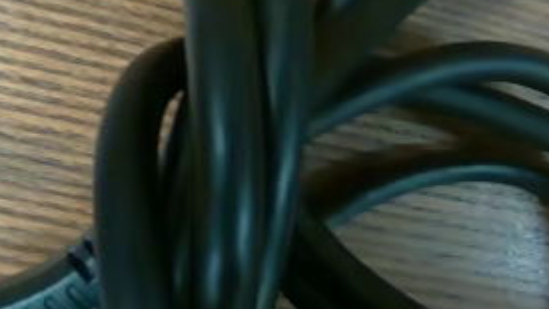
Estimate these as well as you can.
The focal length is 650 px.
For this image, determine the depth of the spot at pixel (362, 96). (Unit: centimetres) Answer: about 8.9 centimetres
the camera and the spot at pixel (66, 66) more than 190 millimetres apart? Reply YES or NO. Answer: NO
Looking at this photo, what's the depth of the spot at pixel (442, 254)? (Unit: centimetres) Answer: about 11.6 centimetres
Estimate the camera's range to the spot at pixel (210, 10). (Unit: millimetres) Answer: about 69 millimetres
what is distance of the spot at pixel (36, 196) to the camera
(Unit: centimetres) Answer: about 9.3 centimetres
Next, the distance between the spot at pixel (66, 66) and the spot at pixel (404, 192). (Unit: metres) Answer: about 0.056 metres
